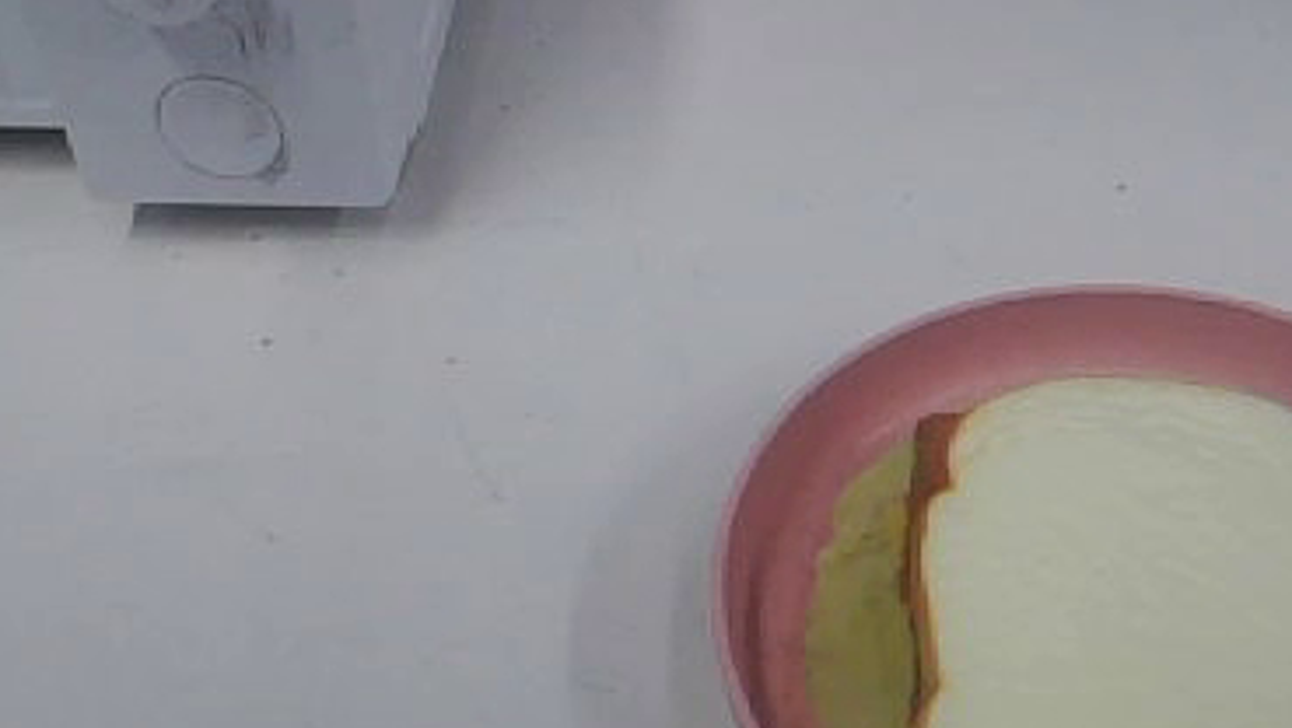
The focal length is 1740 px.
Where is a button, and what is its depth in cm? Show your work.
Position in the image: (222, 131)
Opposite edges: (159, 127), (281, 127)
Span in the image = 281 − 159 = 122 px
Real span ≈ 3.5 cm
Depth = focal length × real span / span in the image = 1740 × 3.5 / 122 = 49.9 cm
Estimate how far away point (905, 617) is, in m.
0.407
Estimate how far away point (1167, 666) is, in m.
0.366
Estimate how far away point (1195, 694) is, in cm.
36.1
